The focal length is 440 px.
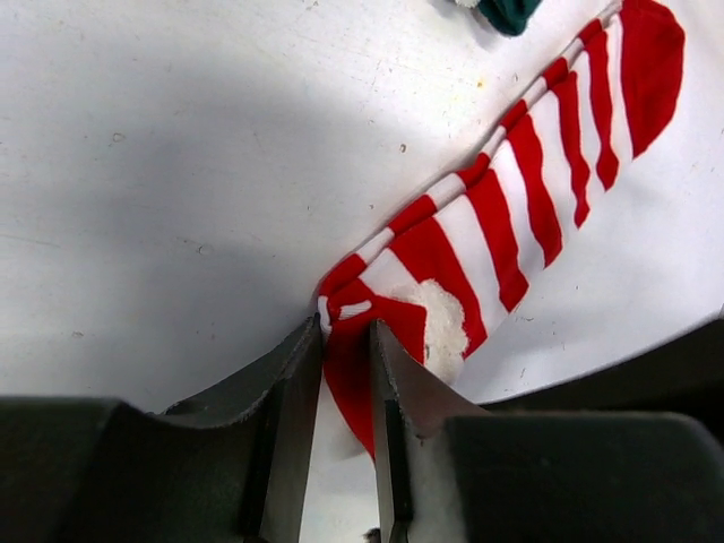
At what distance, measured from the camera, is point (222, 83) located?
110mm

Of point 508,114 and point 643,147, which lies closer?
point 508,114

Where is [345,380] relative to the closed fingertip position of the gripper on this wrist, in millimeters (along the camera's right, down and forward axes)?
(1, 20, 10)

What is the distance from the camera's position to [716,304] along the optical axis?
524 mm

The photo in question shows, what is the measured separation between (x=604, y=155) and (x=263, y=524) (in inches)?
9.03

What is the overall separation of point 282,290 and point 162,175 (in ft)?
0.163

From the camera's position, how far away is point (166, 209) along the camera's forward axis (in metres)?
0.112

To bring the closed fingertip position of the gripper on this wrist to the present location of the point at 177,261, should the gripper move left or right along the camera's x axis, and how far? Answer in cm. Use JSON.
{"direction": "left", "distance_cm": 4.3}

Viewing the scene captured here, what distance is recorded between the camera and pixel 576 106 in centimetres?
19.5

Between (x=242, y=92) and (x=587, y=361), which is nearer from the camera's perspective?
(x=242, y=92)

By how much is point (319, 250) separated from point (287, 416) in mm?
62

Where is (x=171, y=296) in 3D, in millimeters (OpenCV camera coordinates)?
(-51, 6, 119)

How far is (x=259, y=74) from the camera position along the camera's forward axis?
0.115m

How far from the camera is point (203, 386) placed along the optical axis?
0.134 meters

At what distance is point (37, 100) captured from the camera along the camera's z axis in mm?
90

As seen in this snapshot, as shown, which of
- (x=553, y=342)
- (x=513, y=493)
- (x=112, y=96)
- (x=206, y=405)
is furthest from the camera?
(x=553, y=342)

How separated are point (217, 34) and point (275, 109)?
0.89 inches

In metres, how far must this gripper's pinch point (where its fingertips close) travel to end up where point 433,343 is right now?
0.044

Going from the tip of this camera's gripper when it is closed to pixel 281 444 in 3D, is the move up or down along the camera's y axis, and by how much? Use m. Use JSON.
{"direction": "down", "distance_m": 0.017}

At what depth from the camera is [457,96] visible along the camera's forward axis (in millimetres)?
161

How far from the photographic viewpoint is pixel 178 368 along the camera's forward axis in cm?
12.7

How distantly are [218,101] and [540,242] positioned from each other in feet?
0.504

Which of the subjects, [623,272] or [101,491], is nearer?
[101,491]

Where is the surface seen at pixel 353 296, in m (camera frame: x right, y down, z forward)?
(-0.002, 0.008, 0.151)

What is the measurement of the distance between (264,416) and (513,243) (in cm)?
14.2

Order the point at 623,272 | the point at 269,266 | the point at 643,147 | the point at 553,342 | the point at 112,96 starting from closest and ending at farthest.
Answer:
1. the point at 112,96
2. the point at 269,266
3. the point at 643,147
4. the point at 553,342
5. the point at 623,272

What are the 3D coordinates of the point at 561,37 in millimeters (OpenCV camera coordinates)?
(86, -101, 187)
